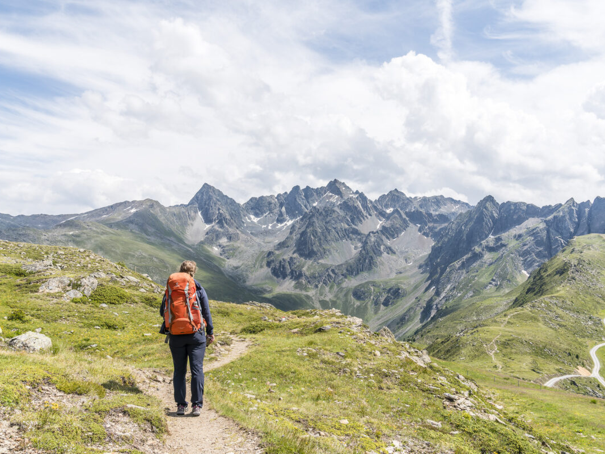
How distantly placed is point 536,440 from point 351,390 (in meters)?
10.4

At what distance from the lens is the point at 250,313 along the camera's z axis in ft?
185

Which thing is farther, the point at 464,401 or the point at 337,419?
the point at 464,401

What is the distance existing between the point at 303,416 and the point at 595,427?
31.3 metres

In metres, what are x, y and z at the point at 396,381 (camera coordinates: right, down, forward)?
(6.62, 10.92, 22.25)

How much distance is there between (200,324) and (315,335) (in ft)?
72.2

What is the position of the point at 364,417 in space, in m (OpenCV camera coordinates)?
(2.99, 9.14, 15.19)

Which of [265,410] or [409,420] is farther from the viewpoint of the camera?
[409,420]

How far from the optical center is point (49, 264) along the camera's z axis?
160 feet

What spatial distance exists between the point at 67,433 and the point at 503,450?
53.7ft

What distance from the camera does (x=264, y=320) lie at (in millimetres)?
45764

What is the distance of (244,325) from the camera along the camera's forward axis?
137 feet

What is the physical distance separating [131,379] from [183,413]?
13.2 feet

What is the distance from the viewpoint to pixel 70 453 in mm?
7174

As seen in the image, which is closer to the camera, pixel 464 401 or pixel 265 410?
pixel 265 410

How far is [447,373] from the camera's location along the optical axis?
28.8 meters

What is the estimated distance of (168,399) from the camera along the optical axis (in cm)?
1401

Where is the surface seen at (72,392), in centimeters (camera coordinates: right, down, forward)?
(-763, 555, 1095)

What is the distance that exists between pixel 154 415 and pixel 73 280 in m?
37.6

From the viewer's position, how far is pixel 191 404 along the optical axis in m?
12.9

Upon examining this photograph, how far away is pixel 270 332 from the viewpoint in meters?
37.2

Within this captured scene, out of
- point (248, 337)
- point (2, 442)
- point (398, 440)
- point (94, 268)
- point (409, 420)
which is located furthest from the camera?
point (94, 268)

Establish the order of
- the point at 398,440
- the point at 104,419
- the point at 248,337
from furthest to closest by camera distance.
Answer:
the point at 248,337, the point at 398,440, the point at 104,419
